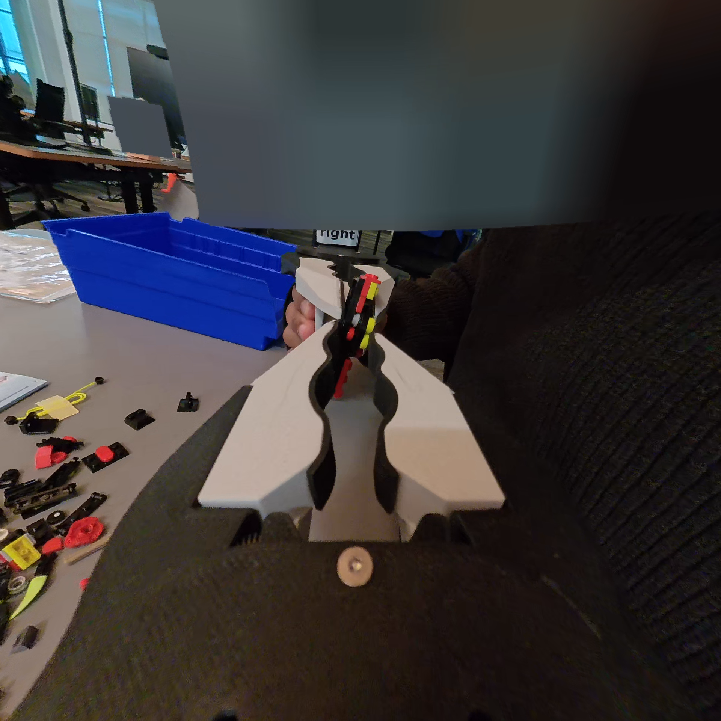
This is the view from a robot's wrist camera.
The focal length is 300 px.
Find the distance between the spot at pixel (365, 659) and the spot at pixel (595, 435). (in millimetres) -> 154 millimetres
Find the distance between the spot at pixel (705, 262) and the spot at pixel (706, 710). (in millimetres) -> 159 millimetres
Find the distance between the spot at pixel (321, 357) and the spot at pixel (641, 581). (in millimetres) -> 157 millimetres
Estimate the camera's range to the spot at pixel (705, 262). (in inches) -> 4.6 inches
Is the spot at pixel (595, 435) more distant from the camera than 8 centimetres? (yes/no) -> yes
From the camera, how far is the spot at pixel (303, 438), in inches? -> 3.1 inches
